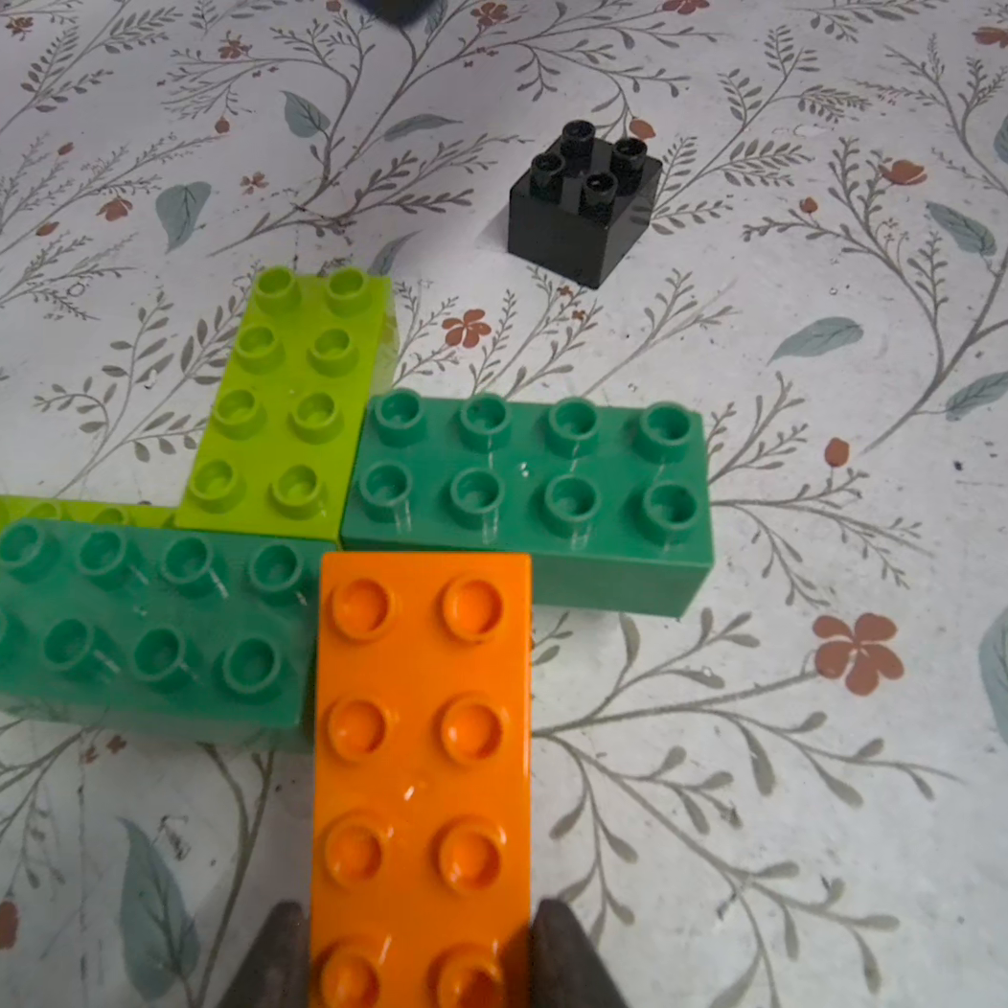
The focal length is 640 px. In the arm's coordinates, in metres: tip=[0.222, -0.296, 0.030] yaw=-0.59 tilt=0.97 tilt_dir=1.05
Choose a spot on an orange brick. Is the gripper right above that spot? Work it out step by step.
Orange brick: pixel (419, 759)
Spot straight below the gripper: (430, 932)
Error right in the picture ~ 0.000 m
Error up in the picture ~ 0.019 m
Picture right, in the arm's axes = (cos(yaw), sin(yaw)) = (cos(-0.59), sin(-0.59)) = (0.831, -0.556)
Picture up, in the arm's axes = (-sin(yaw), cos(yaw)) = (0.556, 0.831)
Move = error right * picture right + error up * picture up = 0.000 * (0.831, -0.556) + 0.019 * (0.556, 0.831) = (0.011, 0.016) m
New position = tip + move = (0.222, -0.296) + (0.011, 0.016) = (0.233, -0.280) m
Length of the move = sqrt(0.011**2 + 0.016**2) = 0.019 m
Lined up (within 0.02 m)? 0.019 < 0.02, so yes
